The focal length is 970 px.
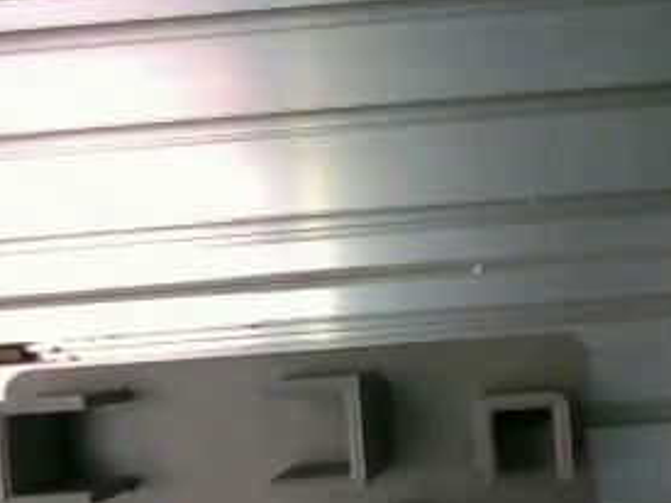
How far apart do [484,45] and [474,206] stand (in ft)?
0.200

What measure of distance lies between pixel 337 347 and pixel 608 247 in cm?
10.9

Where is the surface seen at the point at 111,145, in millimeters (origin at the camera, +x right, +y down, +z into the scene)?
(-84, -40, 389)

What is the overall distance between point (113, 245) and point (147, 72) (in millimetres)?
68

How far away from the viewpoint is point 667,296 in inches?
13.82

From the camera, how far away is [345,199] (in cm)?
37.3

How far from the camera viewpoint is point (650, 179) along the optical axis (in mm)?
355

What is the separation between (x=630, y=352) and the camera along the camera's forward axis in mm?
351

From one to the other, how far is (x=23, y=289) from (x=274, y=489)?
5.11 inches

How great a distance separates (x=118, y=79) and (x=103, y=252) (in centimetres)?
6.7

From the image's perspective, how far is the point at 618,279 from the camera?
1.163 ft

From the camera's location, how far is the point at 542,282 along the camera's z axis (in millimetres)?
359

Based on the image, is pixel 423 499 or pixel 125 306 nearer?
pixel 423 499

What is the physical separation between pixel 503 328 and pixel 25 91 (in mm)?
205

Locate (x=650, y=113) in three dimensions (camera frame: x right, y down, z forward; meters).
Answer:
(0.118, -0.052, 0.357)

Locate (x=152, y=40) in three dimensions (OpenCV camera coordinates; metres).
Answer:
(-0.068, -0.080, 0.389)

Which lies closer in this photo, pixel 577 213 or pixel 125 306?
pixel 577 213

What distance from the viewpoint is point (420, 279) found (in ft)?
1.202

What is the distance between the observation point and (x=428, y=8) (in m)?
0.373

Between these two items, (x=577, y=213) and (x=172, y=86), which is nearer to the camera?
(x=577, y=213)

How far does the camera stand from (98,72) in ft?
1.286
